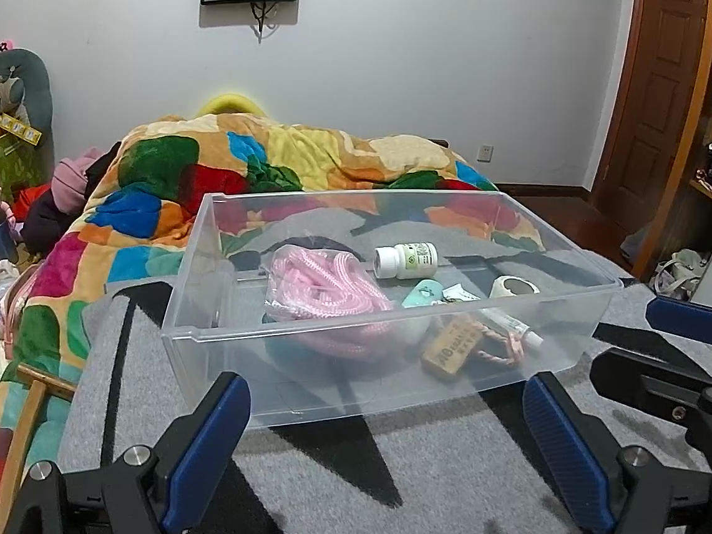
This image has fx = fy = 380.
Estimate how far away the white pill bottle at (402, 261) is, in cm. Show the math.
True span ≈ 5.4 cm
Opposite edges: (373, 263), (438, 260)
Span in the image = √((438 - 373)² + (263 - 260)²) = 65 px
Distance from the camera = focal length × true span / span in the image = 380 × 5.4 / 65 = 31.6 cm
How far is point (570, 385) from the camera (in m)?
0.234
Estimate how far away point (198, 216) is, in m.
0.227
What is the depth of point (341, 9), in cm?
136.2
